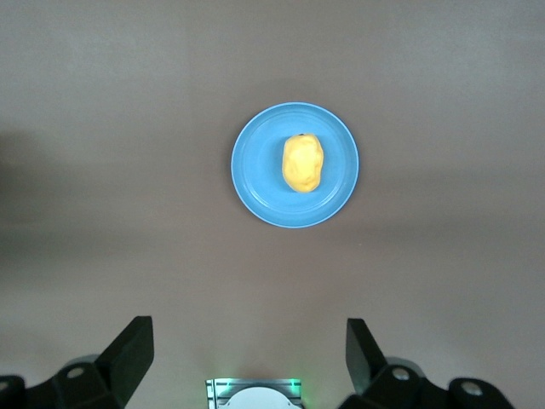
(1) If a camera held a short fixed distance away must tile images to capture a whole object, which of the lumpy yellow potato seen at (303, 152) or the blue plate seen at (261, 187) would need fewer tiles?
A. the lumpy yellow potato
B. the blue plate
Solution: A
(2) Which would need a smaller patch of clear table to be put down, the blue plate seen at (261, 187) or the lumpy yellow potato seen at (303, 152)?
A. the lumpy yellow potato
B. the blue plate
Solution: A
